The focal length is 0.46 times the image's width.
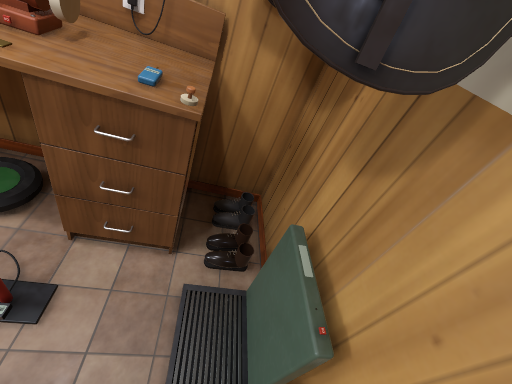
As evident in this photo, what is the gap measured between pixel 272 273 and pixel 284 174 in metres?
0.66

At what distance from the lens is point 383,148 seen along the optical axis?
0.73 m

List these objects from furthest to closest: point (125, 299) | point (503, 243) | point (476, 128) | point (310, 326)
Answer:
1. point (125, 299)
2. point (310, 326)
3. point (476, 128)
4. point (503, 243)

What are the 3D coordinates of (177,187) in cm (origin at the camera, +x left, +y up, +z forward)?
(32.1, 1.8, 100.9)

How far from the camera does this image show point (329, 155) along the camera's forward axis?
1.02m

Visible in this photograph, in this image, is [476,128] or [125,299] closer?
[476,128]

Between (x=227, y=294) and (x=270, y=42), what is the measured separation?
1259mm

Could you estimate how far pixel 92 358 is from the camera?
948 millimetres

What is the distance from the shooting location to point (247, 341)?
3.648ft

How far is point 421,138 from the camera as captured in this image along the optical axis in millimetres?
614

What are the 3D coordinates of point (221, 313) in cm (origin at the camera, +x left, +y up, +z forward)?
(16.4, -57.9, 117.6)

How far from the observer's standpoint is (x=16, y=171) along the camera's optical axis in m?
1.34

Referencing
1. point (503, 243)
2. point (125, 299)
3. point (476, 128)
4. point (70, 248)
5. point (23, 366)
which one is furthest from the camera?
point (70, 248)

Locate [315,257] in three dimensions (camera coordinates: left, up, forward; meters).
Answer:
(-0.232, -0.255, 0.963)

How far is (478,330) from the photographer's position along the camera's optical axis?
42.3cm

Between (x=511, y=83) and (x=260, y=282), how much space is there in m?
1.00

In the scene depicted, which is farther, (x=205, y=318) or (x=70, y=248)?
(x=70, y=248)

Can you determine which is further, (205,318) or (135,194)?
(205,318)

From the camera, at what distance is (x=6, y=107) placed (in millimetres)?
1339

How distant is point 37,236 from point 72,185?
46.9 centimetres

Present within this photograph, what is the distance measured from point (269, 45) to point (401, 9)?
1079 millimetres

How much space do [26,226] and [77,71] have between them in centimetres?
94.5

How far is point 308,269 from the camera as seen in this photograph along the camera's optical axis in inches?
31.78
